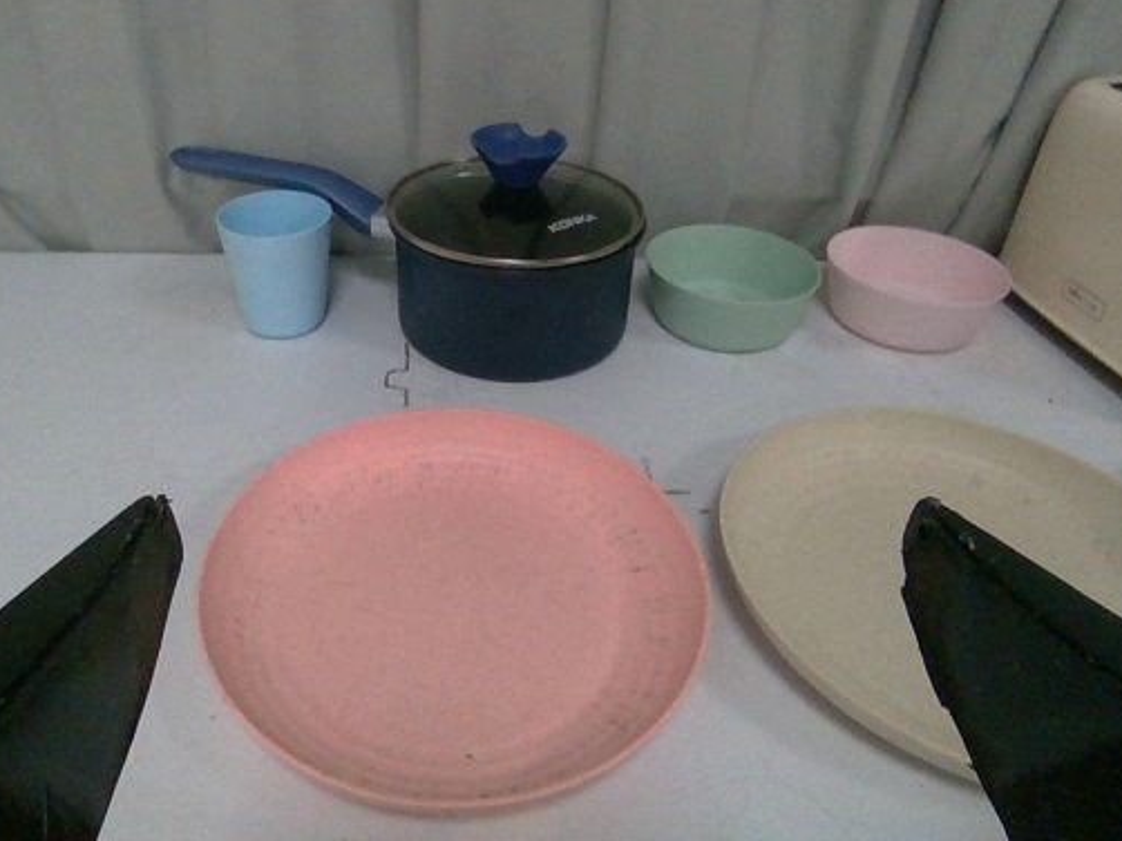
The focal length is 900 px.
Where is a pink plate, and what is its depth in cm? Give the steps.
Location: (452, 609)
Edge pixels: (200, 611), (709, 611)
Apparent span = 709 − 200 = 509 px
True span ≈ 22.2 cm
Depth = focal length × true span ÷ apparent span = 900 × 22.2 ÷ 509 = 39.3 cm
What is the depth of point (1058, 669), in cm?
7.7
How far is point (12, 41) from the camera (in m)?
0.61
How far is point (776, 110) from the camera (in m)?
0.65
